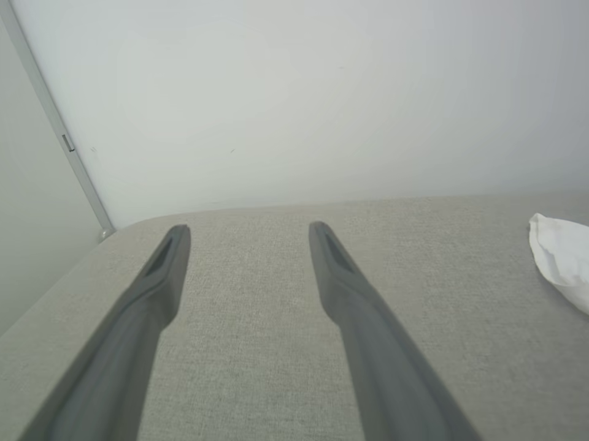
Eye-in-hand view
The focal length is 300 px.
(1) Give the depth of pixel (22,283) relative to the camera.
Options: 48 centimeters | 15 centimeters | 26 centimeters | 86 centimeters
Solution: 48 centimeters
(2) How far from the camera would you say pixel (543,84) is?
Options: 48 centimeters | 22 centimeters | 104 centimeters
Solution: 48 centimeters
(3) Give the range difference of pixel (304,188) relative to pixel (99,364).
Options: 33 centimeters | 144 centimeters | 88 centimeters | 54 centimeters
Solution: 54 centimeters
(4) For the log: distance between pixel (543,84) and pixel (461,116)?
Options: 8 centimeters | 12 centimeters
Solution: 12 centimeters
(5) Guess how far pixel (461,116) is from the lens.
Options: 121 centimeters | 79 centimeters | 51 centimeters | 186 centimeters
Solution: 51 centimeters
